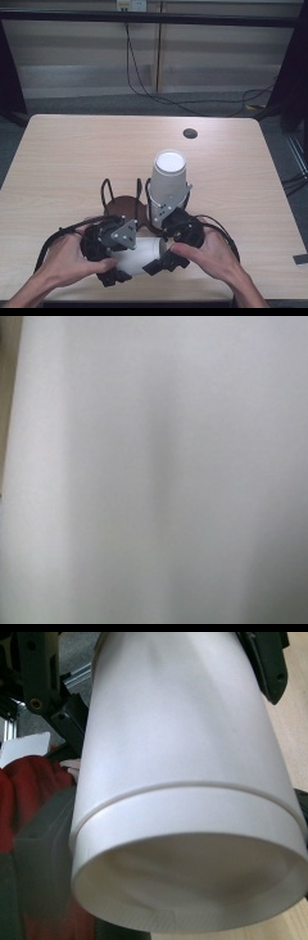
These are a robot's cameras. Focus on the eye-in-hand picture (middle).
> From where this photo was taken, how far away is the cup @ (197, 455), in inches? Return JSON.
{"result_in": 2.2}
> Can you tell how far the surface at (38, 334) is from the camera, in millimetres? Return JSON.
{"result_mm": 58}
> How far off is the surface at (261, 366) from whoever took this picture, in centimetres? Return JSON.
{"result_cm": 5.4}
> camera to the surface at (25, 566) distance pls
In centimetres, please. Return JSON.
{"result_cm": 6.1}
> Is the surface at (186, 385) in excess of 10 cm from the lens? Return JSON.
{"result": false}
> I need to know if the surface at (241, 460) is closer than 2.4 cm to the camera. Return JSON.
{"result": false}
